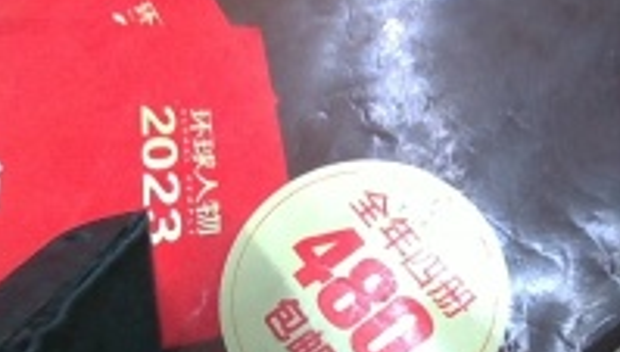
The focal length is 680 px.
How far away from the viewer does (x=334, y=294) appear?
102mm

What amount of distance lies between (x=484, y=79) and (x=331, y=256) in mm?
42

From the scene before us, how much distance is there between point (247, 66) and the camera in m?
0.129

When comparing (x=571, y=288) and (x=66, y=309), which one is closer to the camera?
(x=66, y=309)

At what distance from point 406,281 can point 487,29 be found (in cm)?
5.1

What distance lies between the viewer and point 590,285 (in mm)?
96

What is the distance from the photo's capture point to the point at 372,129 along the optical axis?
11.8cm

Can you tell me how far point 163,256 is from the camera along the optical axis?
11.0 centimetres

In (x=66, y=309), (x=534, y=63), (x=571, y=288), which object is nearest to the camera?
(x=66, y=309)

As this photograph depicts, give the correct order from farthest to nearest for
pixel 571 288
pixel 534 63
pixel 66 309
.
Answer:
pixel 534 63 > pixel 571 288 > pixel 66 309

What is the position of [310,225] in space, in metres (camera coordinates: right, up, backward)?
(0.000, -0.008, -0.110)

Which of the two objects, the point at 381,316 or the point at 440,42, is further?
the point at 440,42

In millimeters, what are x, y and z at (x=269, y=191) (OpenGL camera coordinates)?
(-6, -3, -115)

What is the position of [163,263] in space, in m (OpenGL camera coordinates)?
(-0.023, -0.014, -0.109)

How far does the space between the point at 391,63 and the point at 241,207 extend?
0.123 feet

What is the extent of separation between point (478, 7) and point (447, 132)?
0.027m

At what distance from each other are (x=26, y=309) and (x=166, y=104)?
0.213 feet

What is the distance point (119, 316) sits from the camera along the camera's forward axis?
7.9 centimetres

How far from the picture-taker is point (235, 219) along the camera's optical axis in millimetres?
113

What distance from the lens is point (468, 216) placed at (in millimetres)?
105

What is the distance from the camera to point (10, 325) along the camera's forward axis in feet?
0.211

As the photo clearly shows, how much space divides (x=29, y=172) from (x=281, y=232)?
40 millimetres

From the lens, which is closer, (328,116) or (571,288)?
(571,288)
